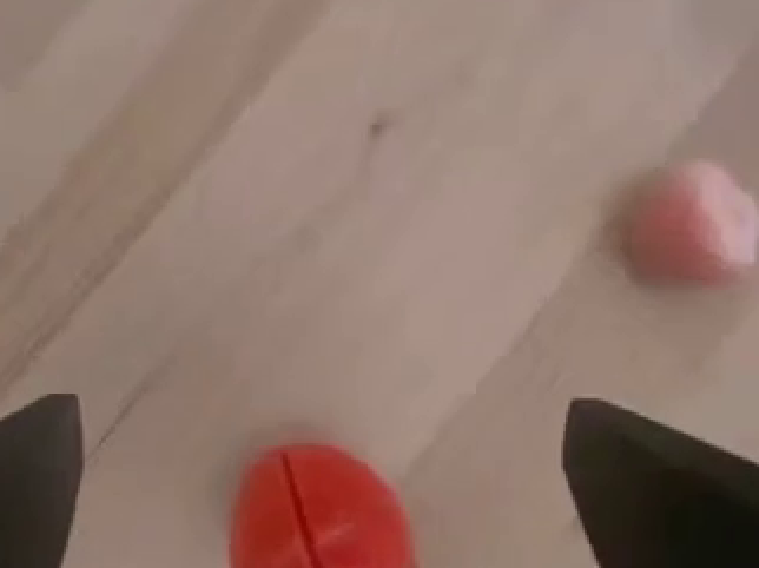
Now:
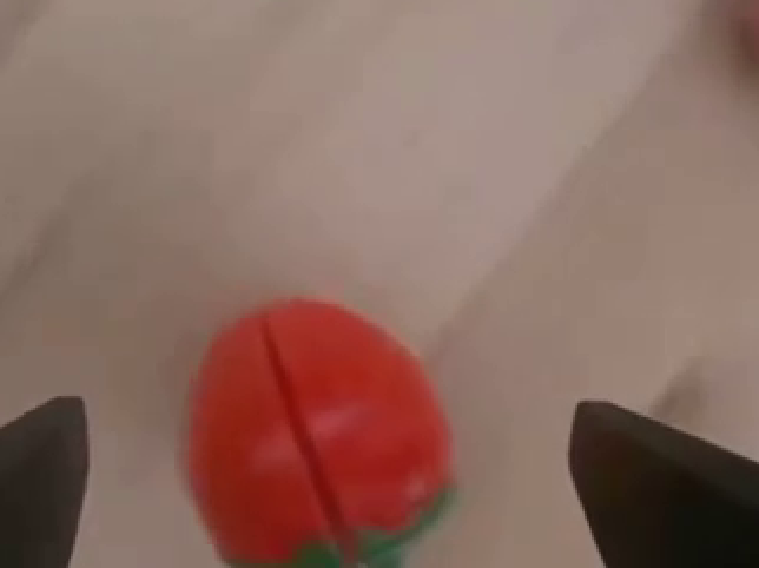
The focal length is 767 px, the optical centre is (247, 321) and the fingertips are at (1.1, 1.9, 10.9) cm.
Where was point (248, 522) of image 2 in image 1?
out of view
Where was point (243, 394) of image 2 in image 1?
[269, 511]
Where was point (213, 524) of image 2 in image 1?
out of view
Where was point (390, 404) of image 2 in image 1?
[370, 519]
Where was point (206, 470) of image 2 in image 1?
[245, 563]
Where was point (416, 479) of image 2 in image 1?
out of view
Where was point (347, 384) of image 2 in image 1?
[341, 506]
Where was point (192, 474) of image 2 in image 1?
[235, 566]
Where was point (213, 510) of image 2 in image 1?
out of view
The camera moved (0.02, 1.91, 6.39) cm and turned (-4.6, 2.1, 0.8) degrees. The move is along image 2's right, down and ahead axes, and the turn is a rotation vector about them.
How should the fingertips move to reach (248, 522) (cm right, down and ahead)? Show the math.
In image 1: out of view, so can't triangulate
Depth ≈ 11.4 cm
Right of the camera = (x - centre x) * depth / focal length = (248 - 247) * 11.4 / 767 = 0.0 cm
Down from the camera = (y - centre y) * depth / focal length = (522 - 321) * 11.4 / 767 = 3.0 cm
From the fingertips = (right, down, depth) - fingertips = (0.0, 3.0, 11.4) - (1.1, 1.9, 10.9) = (-1.1, 1.1, 0.5) cm
Between the fingers? maybe
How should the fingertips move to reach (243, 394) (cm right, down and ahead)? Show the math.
In image 1: (269, 511)
Lens distortion: small
With the camera's turn undone = (269, 511) rotated by (4.6, -2.1, -0.8) degrees = (243, 447)
Shift in y = 447 - 394 = 53 px
Pixels from centre = 447 - 321 = 126 px
Depth = (focal length * move down - pixels from centre * move ahead) / shift = (767 * 1.91 - 126 * 6.39) / 53 = (1464.97 - 805.14) / 53 = 659.83 / 53 = 12.4 cm
Right of the camera = (x - centre x) * depth / focal length = (243 - 247) * 12.4 / 767 = -0.1 cm
Down from the camera = (y - centre y) * depth / focal length = (394 - 321) * 12.4 / 767 = 1.2 cm
From the fingertips = (right, down, depth) - fingertips = (-0.1, 1.2, 12.4) - (1.1, 1.9, 10.9) = (-1.2, -0.7, 1.5) cm
Between the fingers? no
